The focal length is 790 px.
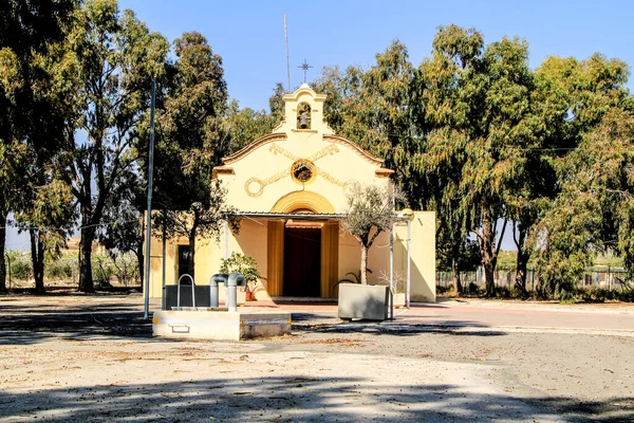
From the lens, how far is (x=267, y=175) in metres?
32.5

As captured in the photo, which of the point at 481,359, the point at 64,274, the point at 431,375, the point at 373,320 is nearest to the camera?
the point at 431,375

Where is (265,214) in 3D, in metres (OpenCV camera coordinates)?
(-1.89, 0.10, 29.19)

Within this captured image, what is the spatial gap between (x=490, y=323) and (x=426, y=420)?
1622cm

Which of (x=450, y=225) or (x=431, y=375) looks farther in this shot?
(x=450, y=225)

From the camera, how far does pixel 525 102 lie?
39.2m

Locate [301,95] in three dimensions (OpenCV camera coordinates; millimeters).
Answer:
(-631, -4763, 32625)

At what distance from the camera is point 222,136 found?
48.0 m

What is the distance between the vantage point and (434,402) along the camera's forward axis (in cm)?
838

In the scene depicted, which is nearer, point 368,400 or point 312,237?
point 368,400

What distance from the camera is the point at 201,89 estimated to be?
152ft

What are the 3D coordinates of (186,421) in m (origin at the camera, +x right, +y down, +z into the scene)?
(-1.17, 1.88, 7.10)

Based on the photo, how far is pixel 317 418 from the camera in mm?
7359

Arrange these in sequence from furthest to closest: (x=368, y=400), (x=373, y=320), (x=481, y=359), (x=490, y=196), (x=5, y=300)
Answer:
(x=490, y=196) > (x=5, y=300) > (x=373, y=320) > (x=481, y=359) > (x=368, y=400)

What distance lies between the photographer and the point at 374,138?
41.9 m

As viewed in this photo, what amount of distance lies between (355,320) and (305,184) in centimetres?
1118

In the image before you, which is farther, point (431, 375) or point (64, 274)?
point (64, 274)

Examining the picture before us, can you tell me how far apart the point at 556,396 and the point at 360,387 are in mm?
2311

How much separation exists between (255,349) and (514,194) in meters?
28.5

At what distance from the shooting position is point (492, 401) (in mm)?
8562

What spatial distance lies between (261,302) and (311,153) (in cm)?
649

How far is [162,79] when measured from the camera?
44.0 m

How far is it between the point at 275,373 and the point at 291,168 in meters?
22.6
